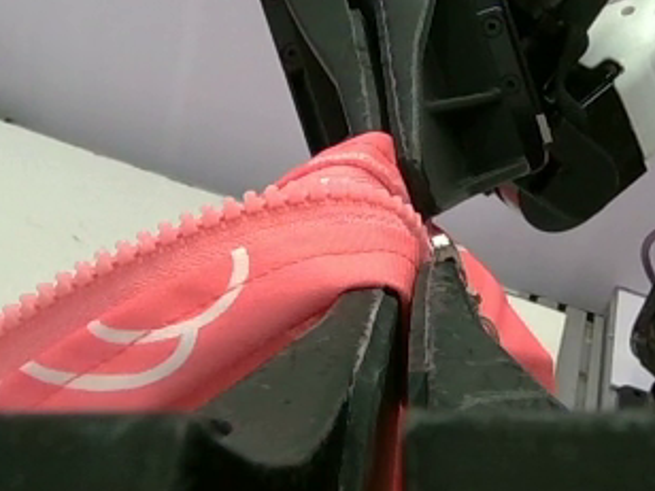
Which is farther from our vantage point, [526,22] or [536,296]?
[536,296]

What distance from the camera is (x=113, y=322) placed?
0.120 m

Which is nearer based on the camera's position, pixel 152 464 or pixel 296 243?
pixel 152 464

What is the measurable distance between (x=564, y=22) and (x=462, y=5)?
0.366 ft

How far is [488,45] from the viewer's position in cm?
23.6

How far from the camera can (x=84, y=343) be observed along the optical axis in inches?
4.66

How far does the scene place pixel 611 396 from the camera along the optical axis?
66.8 centimetres

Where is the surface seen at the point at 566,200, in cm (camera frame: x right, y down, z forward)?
(10.2, -1.9, 34.7)

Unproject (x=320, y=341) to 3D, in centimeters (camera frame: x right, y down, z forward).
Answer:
(-0.1, 1.2, 10.6)

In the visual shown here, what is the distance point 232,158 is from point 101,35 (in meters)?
0.195

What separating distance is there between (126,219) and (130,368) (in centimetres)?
67.7

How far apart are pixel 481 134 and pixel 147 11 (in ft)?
2.421

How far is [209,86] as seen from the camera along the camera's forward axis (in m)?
0.905

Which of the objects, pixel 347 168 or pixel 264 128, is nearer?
pixel 347 168

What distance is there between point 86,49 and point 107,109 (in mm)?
68

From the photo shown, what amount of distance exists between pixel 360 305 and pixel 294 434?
0.150 feet

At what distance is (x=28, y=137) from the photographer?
2.933 feet

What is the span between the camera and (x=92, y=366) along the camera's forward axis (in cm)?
11.7

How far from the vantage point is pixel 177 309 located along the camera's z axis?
0.120 metres

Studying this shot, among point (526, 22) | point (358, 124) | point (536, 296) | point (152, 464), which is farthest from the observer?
point (536, 296)

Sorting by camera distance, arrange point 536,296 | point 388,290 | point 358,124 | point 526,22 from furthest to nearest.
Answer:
point 536,296
point 526,22
point 358,124
point 388,290

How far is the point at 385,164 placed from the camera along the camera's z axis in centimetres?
16.4

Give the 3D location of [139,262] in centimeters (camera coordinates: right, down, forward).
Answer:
(-2.6, 0.2, 12.5)
